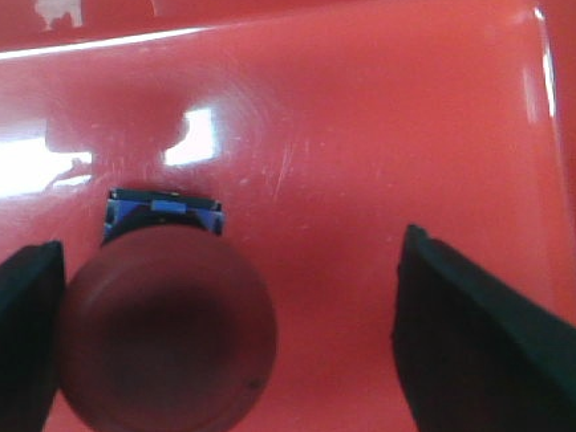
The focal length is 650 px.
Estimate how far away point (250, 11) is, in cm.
18.6
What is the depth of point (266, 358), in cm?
11.3
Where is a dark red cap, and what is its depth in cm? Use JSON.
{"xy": [166, 342], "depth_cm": 10.9}
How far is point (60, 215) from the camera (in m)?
0.182
